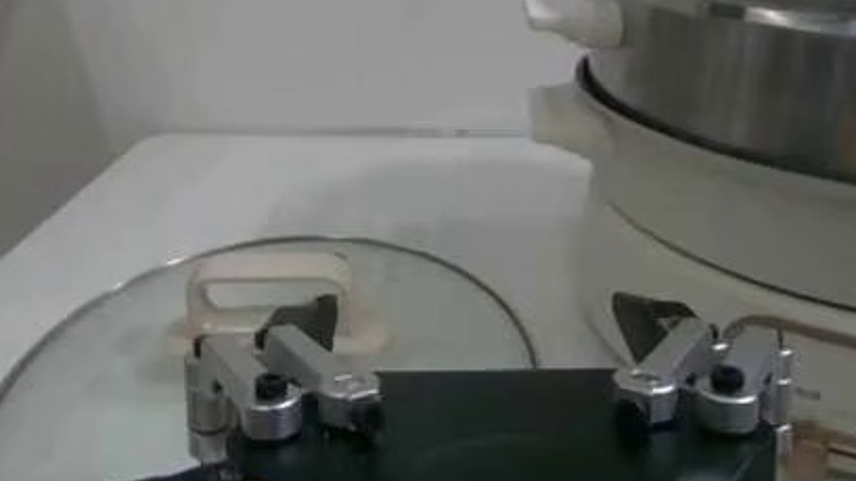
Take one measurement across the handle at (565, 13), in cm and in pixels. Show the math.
Physical span ≈ 4.7 cm
Endpoints: (526, 13), (622, 13)
Span in pixels = 622 - 526 = 96 px
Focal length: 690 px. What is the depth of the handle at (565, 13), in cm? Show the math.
Distance = focal length * physical span / span in pixels = 690 * 4.7 / 96 = 33.8 cm
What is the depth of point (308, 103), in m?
0.716
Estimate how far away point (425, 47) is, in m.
0.692
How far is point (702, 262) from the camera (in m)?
0.321
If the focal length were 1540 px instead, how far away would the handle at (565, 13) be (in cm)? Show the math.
Distance = focal length * physical span / span in pixels = 1540 * 4.7 / 96 = 75.4 cm
